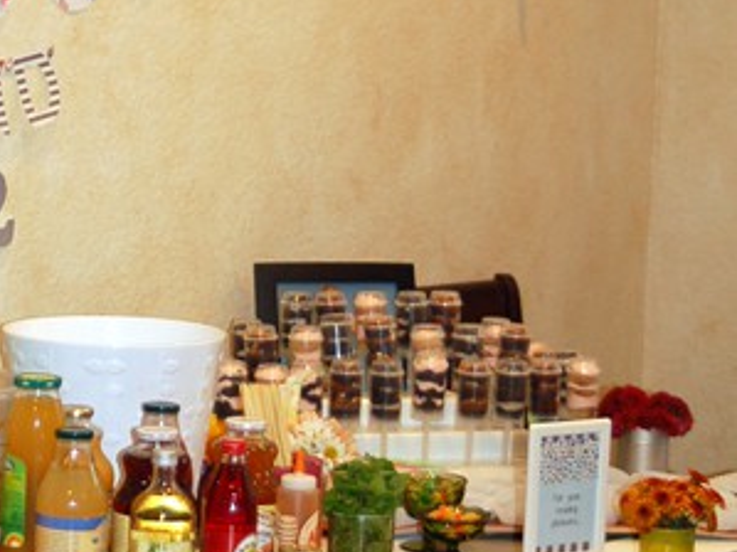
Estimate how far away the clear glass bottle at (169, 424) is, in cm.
202.3
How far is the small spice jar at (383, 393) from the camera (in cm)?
275.6
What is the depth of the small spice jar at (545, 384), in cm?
285.9
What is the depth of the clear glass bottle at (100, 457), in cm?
206.2
